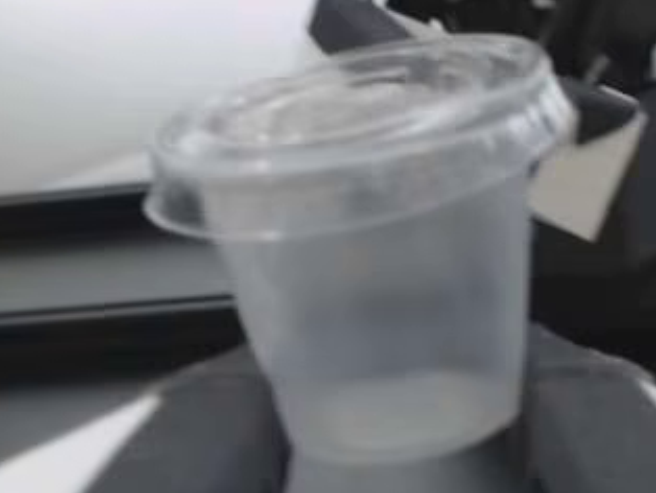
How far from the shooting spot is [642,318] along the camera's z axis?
52.1 cm

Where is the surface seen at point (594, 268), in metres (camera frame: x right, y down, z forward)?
(0.109, 0.009, 0.542)

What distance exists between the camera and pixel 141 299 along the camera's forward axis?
23.72 inches

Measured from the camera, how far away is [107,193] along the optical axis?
771 millimetres

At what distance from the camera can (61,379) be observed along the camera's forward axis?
1.898 feet

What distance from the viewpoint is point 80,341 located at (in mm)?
597

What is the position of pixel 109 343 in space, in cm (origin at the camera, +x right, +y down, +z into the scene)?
(-9.6, 4.3, 59.5)

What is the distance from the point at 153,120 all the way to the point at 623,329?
1.458 feet

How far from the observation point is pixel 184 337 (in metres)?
0.588

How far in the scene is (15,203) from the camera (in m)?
0.782

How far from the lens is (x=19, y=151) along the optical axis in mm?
867

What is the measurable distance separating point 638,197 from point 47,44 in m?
0.451

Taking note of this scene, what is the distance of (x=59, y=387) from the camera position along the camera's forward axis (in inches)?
22.43

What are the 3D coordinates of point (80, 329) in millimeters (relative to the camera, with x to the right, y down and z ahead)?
(-109, 37, 596)
